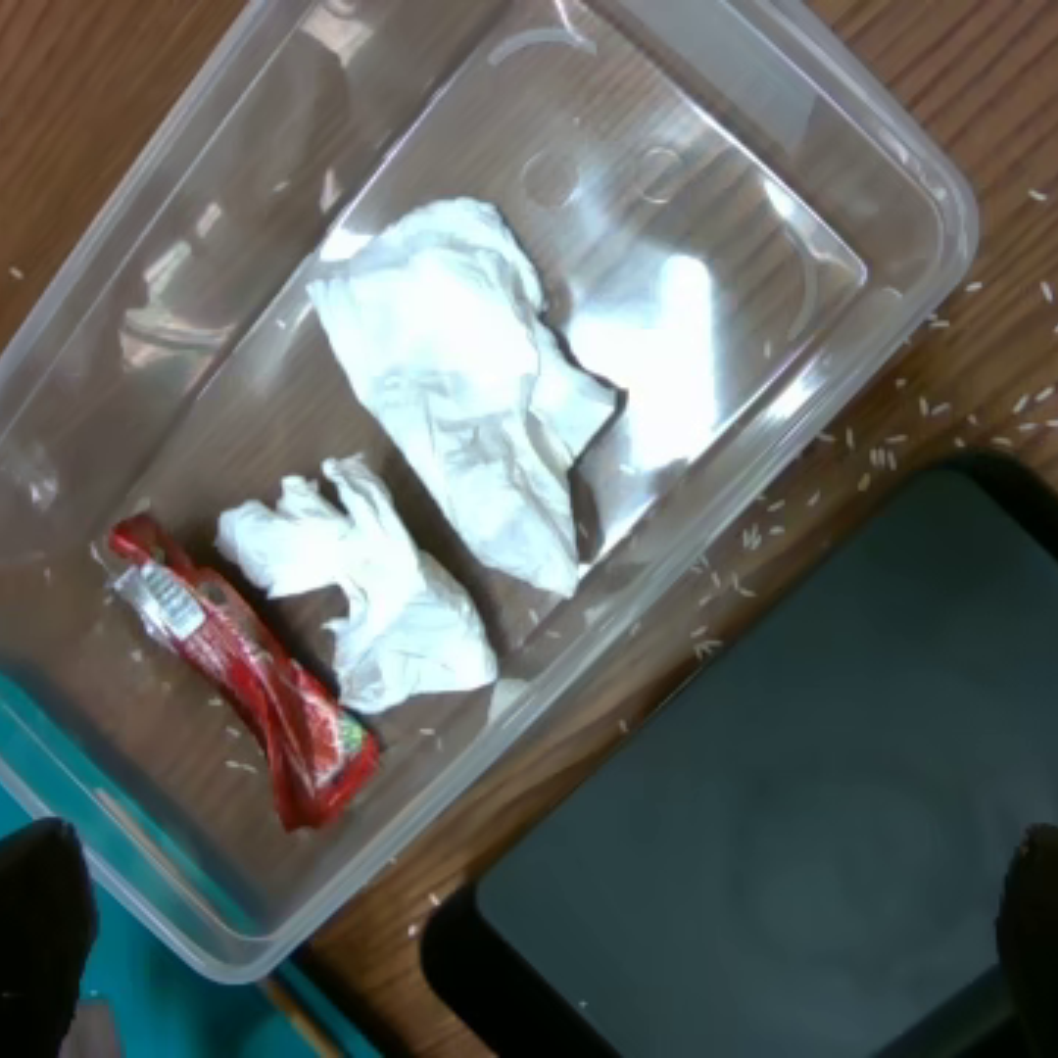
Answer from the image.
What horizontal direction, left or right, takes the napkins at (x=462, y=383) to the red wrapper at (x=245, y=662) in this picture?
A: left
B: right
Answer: A
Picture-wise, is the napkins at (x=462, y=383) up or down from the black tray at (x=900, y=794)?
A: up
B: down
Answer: A
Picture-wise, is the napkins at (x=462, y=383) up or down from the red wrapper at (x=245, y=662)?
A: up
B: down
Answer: A
